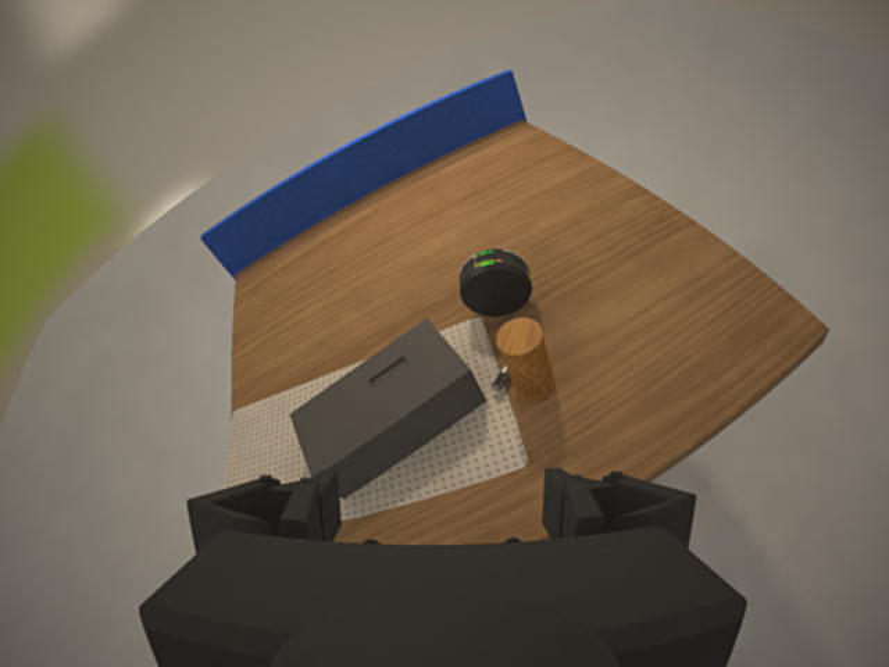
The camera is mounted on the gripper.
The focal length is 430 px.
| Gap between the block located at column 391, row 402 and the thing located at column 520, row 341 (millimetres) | 33 millimeters |
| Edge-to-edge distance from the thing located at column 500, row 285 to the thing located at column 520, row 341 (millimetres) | 83 millimeters |
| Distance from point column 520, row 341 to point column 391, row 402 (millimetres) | 142 millimeters |
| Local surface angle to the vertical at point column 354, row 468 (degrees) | 0° |
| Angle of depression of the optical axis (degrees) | 46° |
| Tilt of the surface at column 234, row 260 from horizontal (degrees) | 90° |
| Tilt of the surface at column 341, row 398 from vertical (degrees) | 90° |
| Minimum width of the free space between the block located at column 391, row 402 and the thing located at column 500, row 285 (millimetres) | 49 millimeters |
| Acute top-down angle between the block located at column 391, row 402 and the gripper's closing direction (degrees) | 29° |
